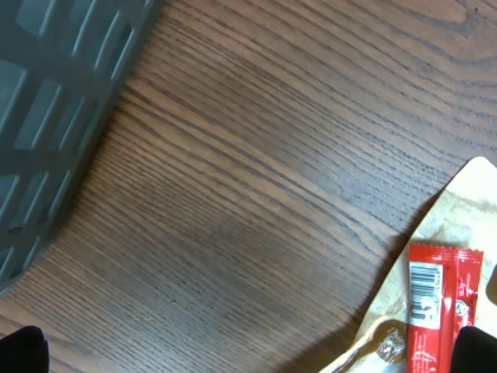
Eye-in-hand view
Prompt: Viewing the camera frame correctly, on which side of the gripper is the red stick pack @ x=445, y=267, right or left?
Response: right

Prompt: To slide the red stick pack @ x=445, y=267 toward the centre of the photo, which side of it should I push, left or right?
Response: right

